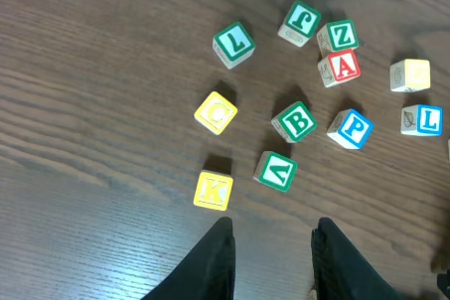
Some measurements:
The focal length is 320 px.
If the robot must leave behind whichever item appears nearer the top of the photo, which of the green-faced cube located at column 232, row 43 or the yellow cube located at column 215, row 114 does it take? the yellow cube
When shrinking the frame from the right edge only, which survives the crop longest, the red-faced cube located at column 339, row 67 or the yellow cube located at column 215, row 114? the yellow cube
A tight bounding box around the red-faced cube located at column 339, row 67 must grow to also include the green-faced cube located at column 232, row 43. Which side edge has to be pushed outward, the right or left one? left
